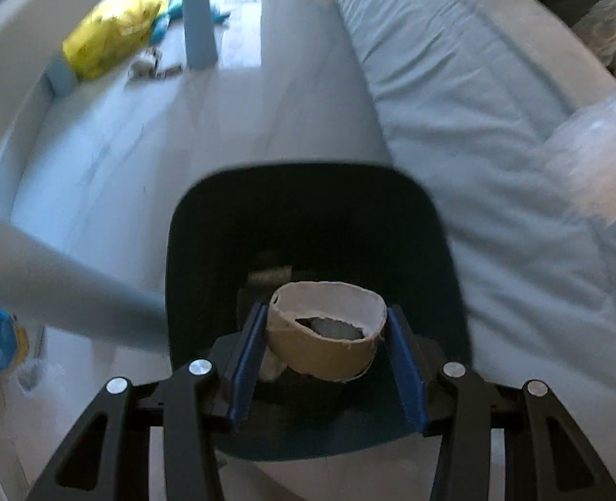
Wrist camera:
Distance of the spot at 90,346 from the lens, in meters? 0.404 meters
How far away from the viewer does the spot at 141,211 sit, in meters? 0.496 meters
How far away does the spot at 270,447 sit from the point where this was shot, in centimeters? 17.7 centimeters
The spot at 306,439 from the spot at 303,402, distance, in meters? 0.210 meters
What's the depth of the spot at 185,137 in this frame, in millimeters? 557 millimeters
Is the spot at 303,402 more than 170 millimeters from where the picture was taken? Yes
